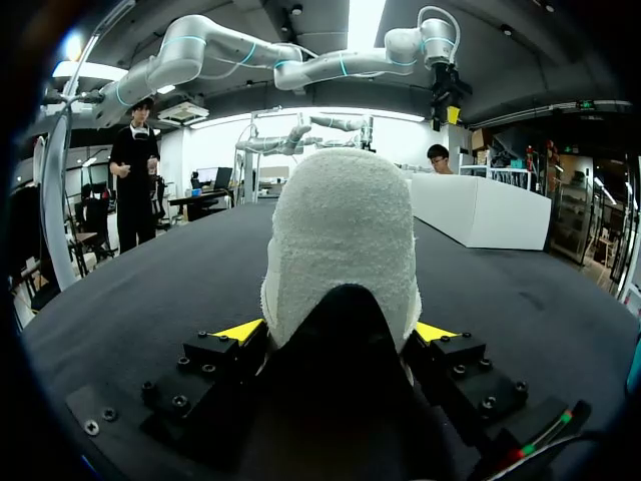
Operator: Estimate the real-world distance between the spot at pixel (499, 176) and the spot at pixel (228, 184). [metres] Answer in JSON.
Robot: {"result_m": 4.14}
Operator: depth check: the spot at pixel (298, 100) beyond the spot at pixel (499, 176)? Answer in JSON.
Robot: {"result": true}
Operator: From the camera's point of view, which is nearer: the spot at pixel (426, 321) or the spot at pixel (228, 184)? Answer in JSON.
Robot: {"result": "spot at pixel (426, 321)"}
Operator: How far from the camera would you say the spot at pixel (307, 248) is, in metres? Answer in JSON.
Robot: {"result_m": 0.08}
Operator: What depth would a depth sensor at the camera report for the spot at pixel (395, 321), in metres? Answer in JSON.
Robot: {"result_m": 0.09}
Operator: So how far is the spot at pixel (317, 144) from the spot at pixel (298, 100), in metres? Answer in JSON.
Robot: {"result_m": 2.79}
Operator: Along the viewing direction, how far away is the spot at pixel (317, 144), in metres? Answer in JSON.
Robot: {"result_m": 2.25}
